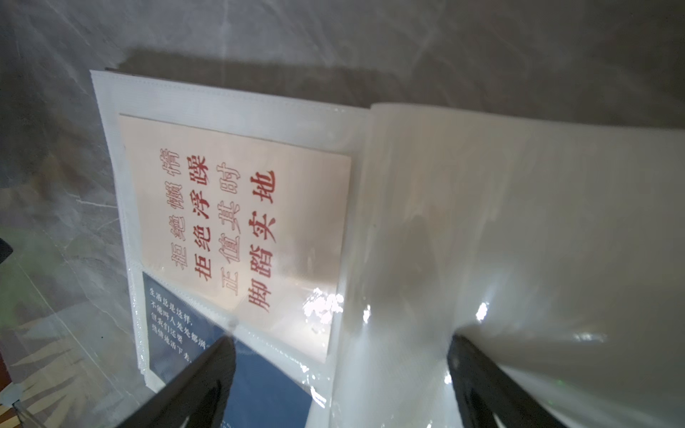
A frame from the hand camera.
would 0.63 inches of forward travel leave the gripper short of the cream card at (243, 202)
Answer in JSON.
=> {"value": true}
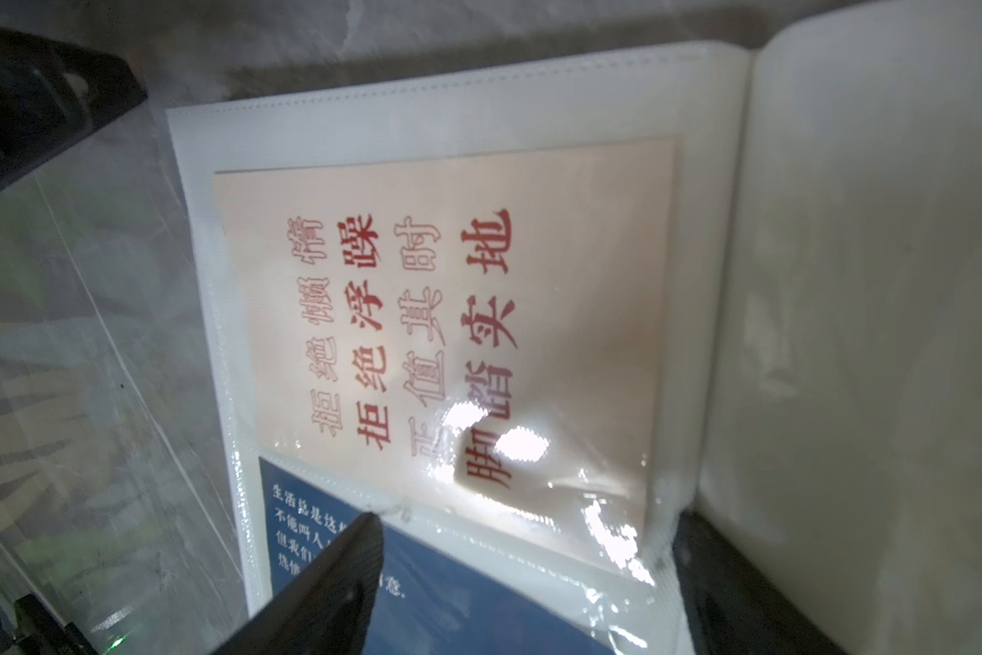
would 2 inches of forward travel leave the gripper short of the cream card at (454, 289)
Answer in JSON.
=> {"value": false}
